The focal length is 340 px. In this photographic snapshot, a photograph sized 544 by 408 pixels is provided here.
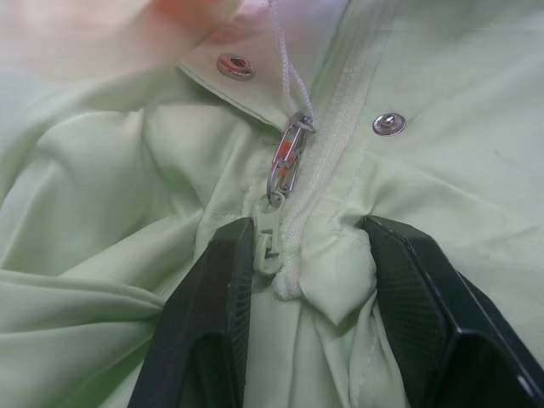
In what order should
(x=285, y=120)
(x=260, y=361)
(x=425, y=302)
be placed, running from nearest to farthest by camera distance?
1. (x=425, y=302)
2. (x=260, y=361)
3. (x=285, y=120)

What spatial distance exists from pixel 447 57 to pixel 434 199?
6.5cm

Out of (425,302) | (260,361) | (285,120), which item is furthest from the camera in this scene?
(285,120)

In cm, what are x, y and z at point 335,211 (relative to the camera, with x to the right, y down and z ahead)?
(1.9, 0.1, 10.1)

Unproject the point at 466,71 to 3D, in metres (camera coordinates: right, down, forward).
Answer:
(0.072, -0.050, 0.123)

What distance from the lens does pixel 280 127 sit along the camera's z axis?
0.111m

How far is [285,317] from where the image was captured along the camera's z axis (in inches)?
3.58

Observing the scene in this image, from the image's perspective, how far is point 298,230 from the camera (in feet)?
0.330

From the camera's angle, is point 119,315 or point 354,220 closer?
point 119,315

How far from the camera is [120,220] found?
9.3 centimetres

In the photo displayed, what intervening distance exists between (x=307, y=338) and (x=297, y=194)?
43 millimetres

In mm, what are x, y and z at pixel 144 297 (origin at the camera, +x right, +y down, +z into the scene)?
(-29, 21, 76)

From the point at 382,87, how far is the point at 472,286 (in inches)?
3.30

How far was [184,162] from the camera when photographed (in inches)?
3.91

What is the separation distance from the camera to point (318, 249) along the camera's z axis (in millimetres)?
95

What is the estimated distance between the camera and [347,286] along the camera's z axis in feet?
0.282

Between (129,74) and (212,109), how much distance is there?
0.028 meters

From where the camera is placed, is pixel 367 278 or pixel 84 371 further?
pixel 367 278

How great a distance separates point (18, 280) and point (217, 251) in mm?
40

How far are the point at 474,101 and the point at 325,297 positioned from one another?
0.088 metres

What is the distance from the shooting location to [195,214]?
10.2 centimetres

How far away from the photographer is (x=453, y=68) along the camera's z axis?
0.410 ft
